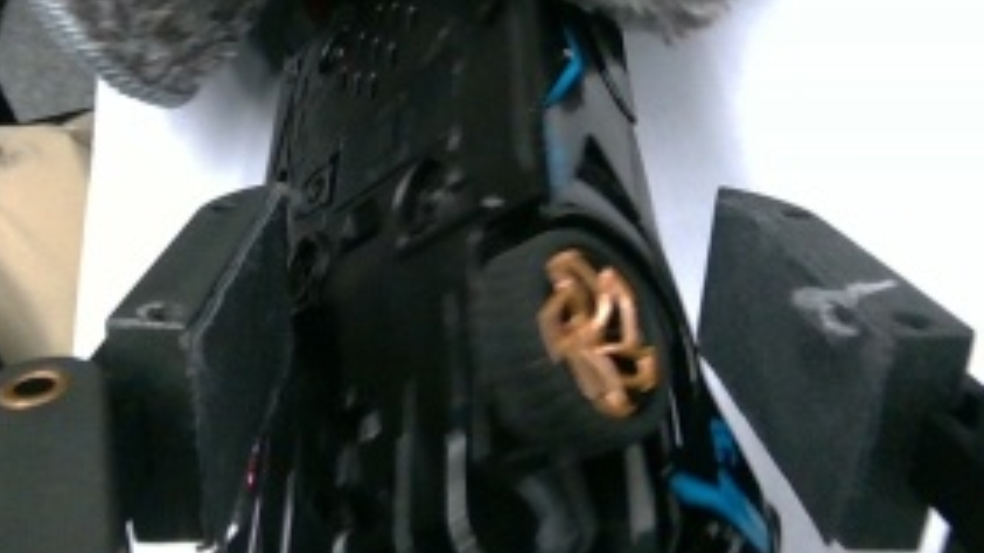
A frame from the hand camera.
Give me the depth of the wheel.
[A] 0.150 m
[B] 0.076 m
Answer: B
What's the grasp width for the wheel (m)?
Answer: 0.020 m
